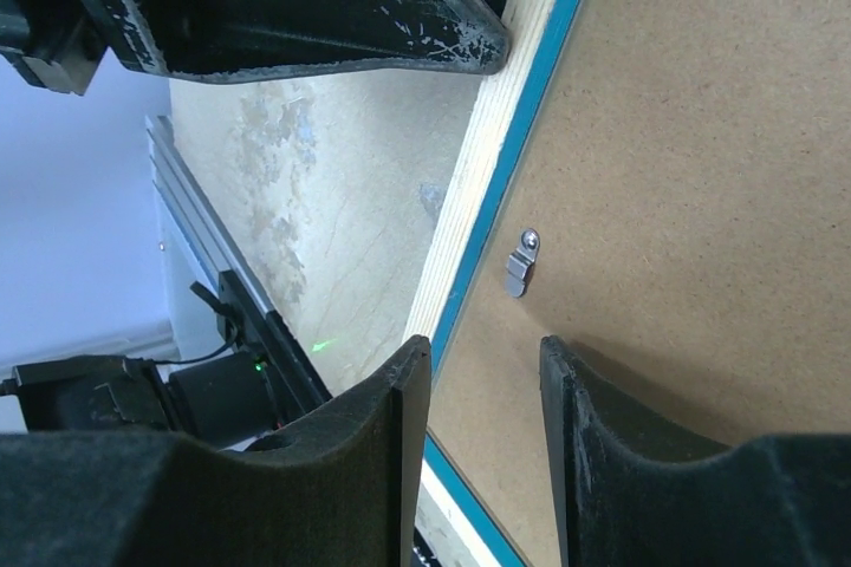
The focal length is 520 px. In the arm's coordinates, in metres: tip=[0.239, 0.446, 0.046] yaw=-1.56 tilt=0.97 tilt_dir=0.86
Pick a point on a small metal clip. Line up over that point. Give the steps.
Small metal clip: pixel (524, 256)
Where the gripper would land: (536, 325)
Error right in the image ≈ -0.006 m
Error up in the image ≈ 0.021 m
Image right, in the arm's axes = (cos(yaw), sin(yaw)) = (cos(-1.56), sin(-1.56)) = (0.011, -1.000)
Image up, in the arm's axes = (-sin(yaw), cos(yaw)) = (1.000, 0.011)
Move = error right * image right + error up * image up = -0.006 * (0.011, -1.000) + 0.021 * (1.000, 0.011) = (0.021, 0.006) m
New position = tip + move = (0.239, 0.446) + (0.021, 0.006) = (0.260, 0.452) m
Length of the move = sqrt(0.021^2 + 0.006^2) = 0.022 m
Lined up to begin with (within 0.02 m)? 0.022 >= 0.02, so no
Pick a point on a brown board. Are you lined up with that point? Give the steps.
Brown board: pixel (747, 194)
Where the gripper would land: (536, 325)
Error right in the image ≈ 0.059 m
Error up in the image ≈ 0.047 m
Image right, in the arm's axes = (cos(yaw), sin(yaw)) = (cos(-1.56), sin(-1.56)) = (0.011, -1.000)
Image up, in the arm's axes = (-sin(yaw), cos(yaw)) = (1.000, 0.011)
Move = error right * image right + error up * image up = 0.059 * (0.011, -1.000) + 0.047 * (1.000, 0.011) = (0.048, -0.058) m
New position = tip + move = (0.239, 0.446) + (0.048, -0.058) = (0.287, 0.388) m
Length of the move = sqrt(0.048^2 + (-0.058)^2) = 0.075 m
Lined up (within 0.02 m)? 0.075 >= 0.02, so no
